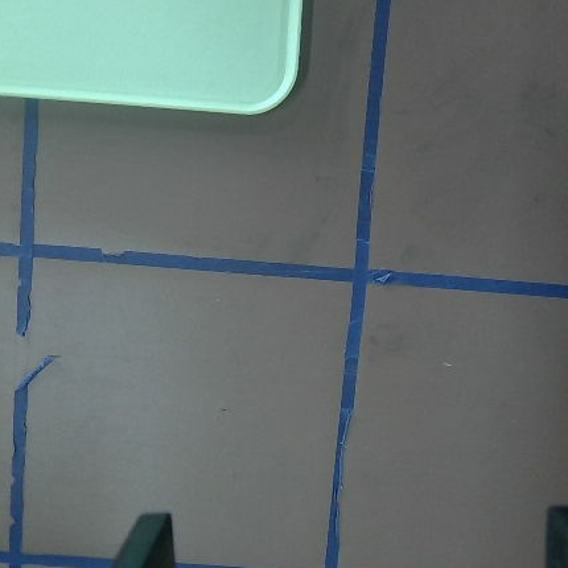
(1) Q: in the end effector's frame, how should the end effector translate to align with the mint-green rectangular tray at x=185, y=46 in centimetres?
Solution: 10.1 cm to the left, 20.7 cm up.
(2) Is the mint-green rectangular tray still farther away than 60 cm along the line the tool tip is pointing? Reply YES or NO.
Solution: NO.
